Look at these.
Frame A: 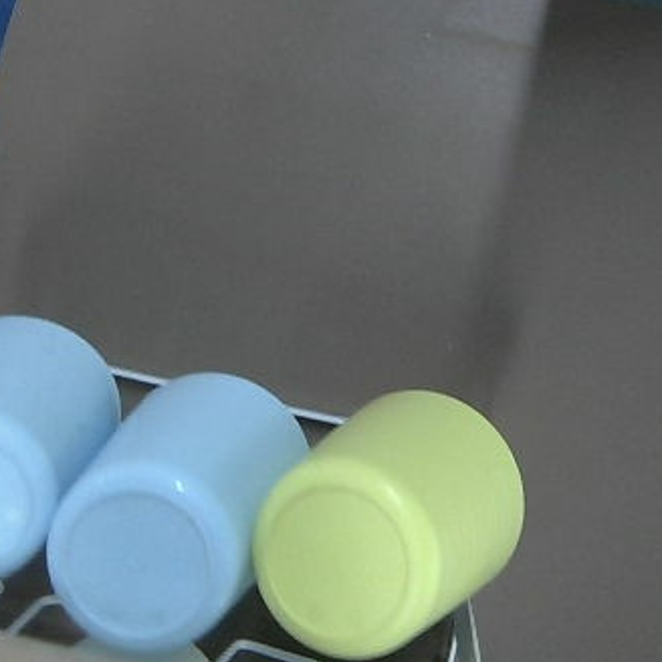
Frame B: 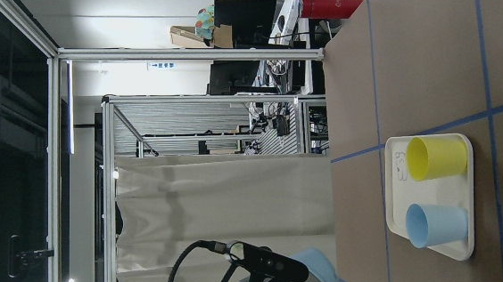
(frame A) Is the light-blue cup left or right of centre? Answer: left
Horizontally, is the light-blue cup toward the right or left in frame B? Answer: right
